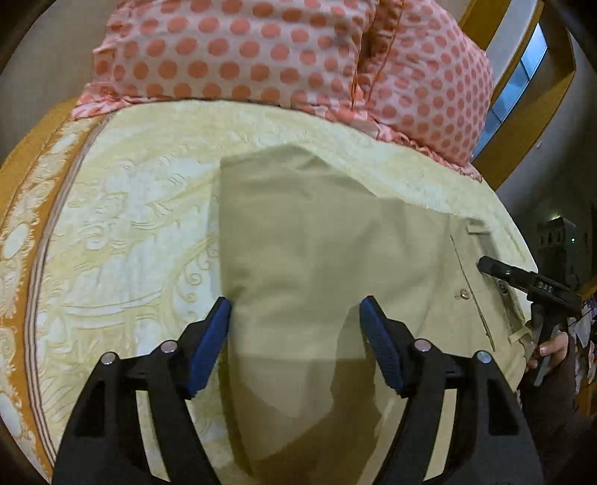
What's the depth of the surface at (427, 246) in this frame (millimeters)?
around 178 millimeters
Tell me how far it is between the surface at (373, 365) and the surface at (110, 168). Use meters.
around 0.26 meters
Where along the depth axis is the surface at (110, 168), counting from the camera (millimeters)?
around 149 millimeters
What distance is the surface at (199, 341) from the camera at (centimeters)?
around 8 centimeters
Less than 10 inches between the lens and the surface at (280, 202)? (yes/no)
yes
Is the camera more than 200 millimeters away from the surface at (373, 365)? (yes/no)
no
